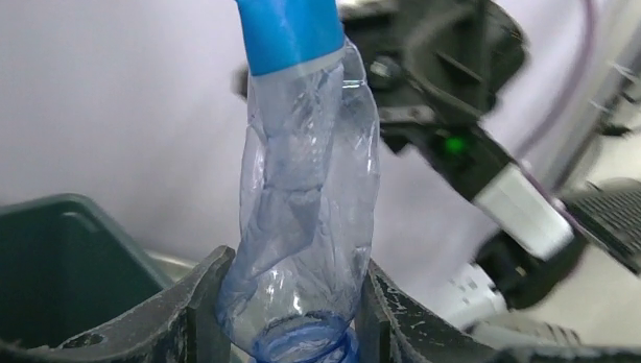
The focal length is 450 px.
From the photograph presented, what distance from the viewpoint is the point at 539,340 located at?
3.087 ft

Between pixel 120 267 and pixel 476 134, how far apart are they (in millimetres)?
330

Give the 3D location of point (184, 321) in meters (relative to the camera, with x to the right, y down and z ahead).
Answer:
(-0.026, 0.027, 0.085)

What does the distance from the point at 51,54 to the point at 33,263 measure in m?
0.459

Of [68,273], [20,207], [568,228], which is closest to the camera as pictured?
[20,207]

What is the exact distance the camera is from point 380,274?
0.116 metres

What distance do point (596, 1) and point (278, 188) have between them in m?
0.751

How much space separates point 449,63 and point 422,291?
0.723m

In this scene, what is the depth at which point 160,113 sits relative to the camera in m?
0.763

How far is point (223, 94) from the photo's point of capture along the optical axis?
740 millimetres

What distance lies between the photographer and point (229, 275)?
11.7 centimetres

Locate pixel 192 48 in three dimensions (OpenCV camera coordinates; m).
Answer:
(-0.199, -0.206, 0.709)

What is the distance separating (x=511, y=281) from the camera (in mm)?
550

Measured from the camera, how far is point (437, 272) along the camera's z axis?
34.71 inches

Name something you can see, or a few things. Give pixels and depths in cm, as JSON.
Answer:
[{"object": "bottle", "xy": [308, 215], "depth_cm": 11.3}, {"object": "bin", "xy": [0, 257], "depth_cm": 38.3}]

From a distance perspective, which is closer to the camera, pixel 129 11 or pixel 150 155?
pixel 129 11

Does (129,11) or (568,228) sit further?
(129,11)

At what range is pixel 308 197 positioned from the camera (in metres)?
0.113
